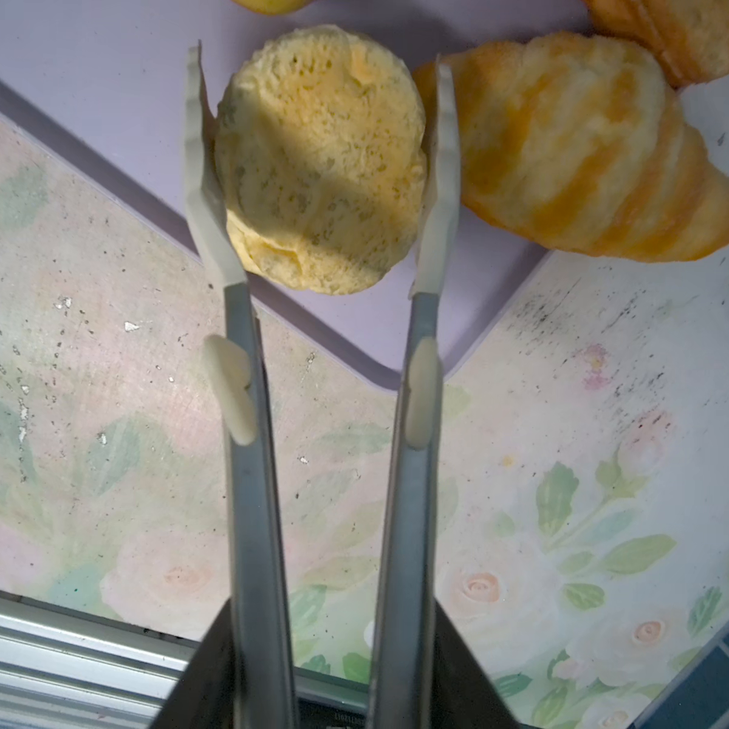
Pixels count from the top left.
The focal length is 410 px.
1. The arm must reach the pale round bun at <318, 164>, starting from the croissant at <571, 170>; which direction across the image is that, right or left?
Left
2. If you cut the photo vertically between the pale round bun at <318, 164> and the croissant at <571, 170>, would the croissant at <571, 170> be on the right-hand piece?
Yes
